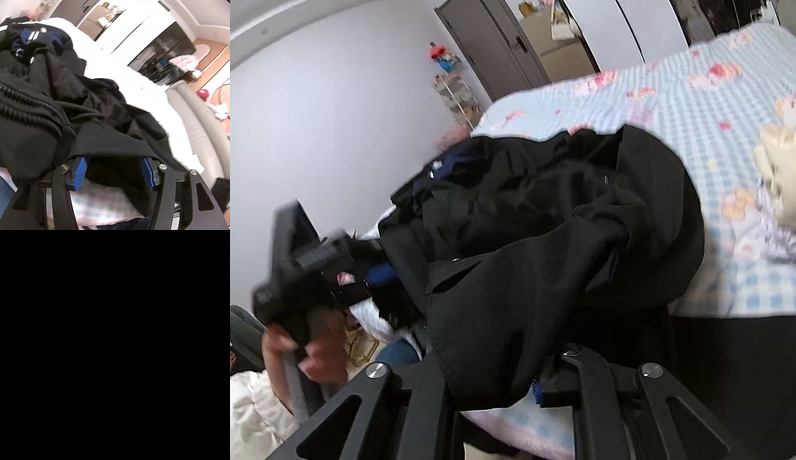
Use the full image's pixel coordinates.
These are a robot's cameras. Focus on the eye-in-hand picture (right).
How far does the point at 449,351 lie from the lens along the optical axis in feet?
0.241

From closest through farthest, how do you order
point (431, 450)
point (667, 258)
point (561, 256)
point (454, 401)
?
1. point (431, 450)
2. point (454, 401)
3. point (561, 256)
4. point (667, 258)

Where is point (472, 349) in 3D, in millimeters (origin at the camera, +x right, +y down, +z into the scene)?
(-12, 37, 75)

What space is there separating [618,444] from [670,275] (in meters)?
0.139

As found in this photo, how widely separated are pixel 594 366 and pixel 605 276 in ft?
0.144

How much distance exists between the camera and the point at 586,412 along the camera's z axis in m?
0.053

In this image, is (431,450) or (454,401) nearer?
(431,450)

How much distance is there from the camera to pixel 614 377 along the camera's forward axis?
6.9 centimetres

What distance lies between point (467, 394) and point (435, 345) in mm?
18

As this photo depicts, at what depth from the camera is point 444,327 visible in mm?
78

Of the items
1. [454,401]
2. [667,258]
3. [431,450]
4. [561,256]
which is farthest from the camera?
[667,258]

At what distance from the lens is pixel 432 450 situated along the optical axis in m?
0.040

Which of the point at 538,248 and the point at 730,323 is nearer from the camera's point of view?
the point at 538,248

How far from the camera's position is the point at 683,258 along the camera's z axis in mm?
156

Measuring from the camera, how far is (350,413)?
0.164 ft

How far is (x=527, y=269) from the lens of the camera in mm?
95

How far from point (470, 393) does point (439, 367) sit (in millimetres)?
13

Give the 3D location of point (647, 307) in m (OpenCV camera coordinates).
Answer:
(0.085, 0.048, 0.146)

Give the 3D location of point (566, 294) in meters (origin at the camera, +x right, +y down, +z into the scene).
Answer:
(0.019, 0.022, 0.088)

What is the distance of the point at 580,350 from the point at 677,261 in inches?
4.63

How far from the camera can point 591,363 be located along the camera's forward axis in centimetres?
7.3

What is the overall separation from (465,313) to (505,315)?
0.013 metres

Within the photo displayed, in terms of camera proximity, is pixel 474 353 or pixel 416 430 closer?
pixel 416 430
